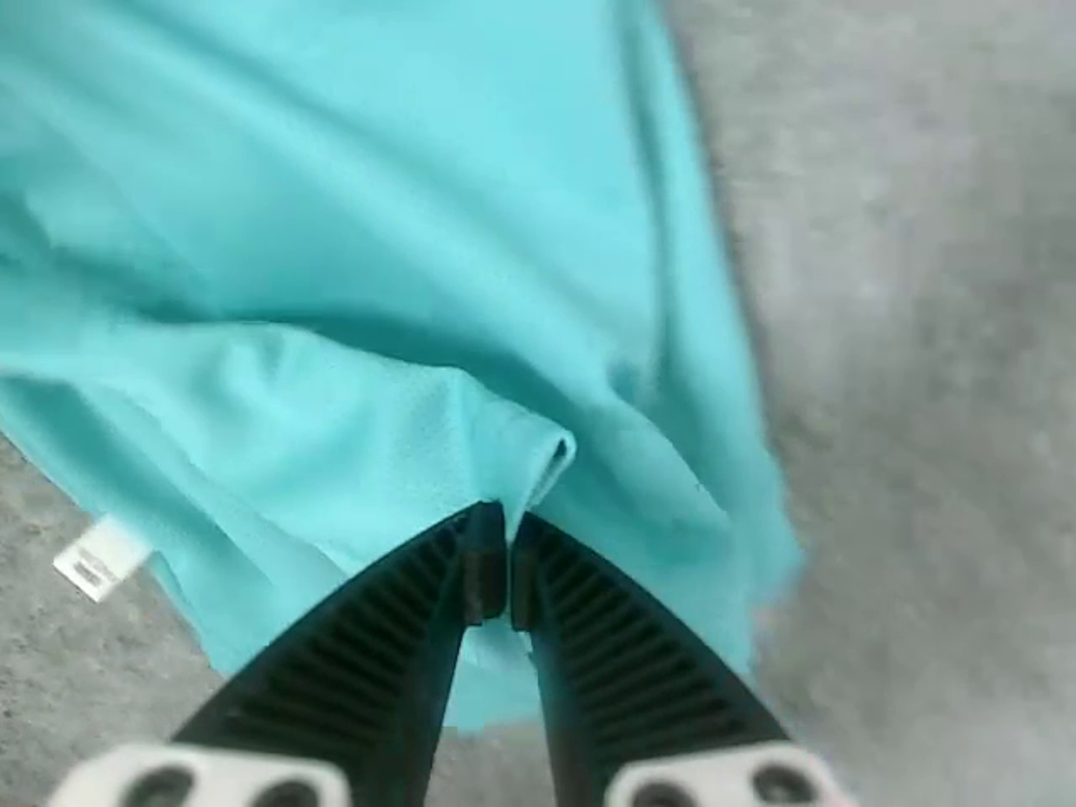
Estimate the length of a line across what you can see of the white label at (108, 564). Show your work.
Physical size: about 1.5 cm
Edge pixels: (81, 537), (124, 579)
Size in the image = sqrt((124 - 81)^2 + (579 - 537)^2) = 60 px
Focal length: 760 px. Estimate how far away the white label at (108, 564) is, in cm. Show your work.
Depth = focal length * physical size / size in the image = 760 * 1.5 / 60 = 19.0 cm
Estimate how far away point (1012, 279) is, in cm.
16.6
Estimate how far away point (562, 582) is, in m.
0.11
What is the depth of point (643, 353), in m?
0.15
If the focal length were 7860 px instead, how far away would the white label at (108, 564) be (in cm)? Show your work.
Depth = focal length * physical size / size in the image = 7860 * 1.5 / 60 = 196.5 cm
